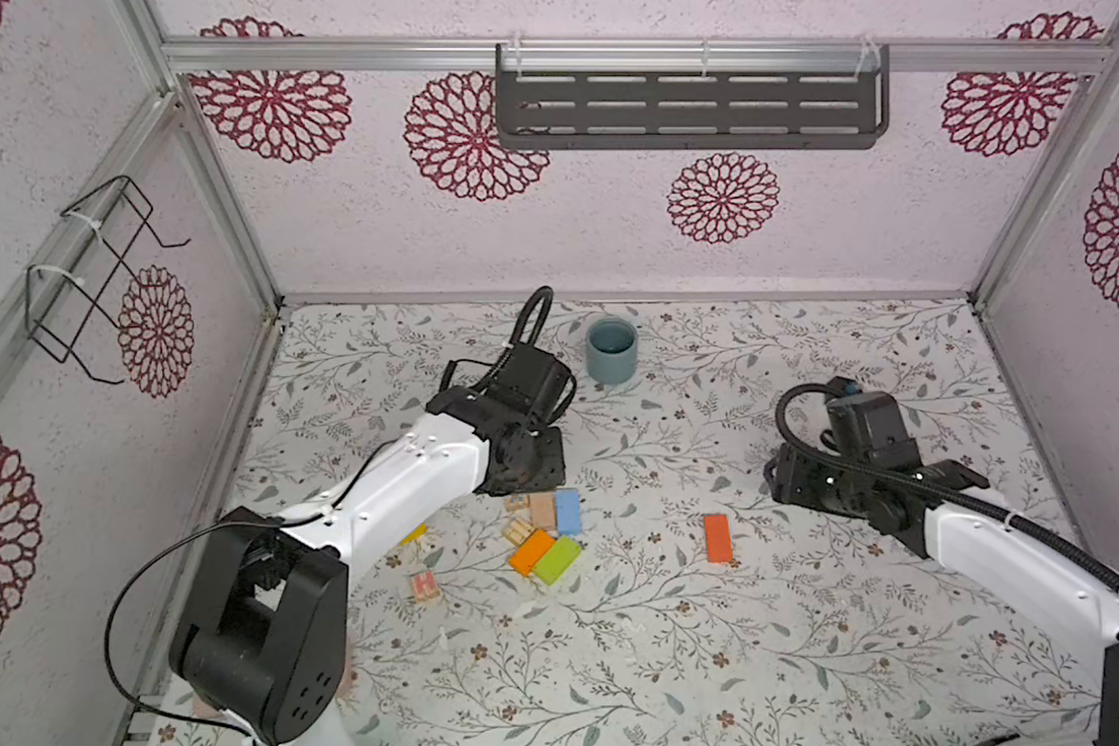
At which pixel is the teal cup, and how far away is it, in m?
(611, 357), 1.104 m
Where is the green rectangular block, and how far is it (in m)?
(552, 566), 0.936 m
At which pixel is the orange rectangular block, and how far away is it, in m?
(536, 545), 0.956 m
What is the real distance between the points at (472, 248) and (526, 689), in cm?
67.5
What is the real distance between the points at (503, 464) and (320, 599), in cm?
22.4
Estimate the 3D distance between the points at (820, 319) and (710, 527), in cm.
43.6
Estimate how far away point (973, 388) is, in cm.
112.5
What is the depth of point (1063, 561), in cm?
52.3
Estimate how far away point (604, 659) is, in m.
0.871
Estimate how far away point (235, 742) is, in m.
0.814
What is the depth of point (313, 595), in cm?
45.3
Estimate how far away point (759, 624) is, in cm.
89.6
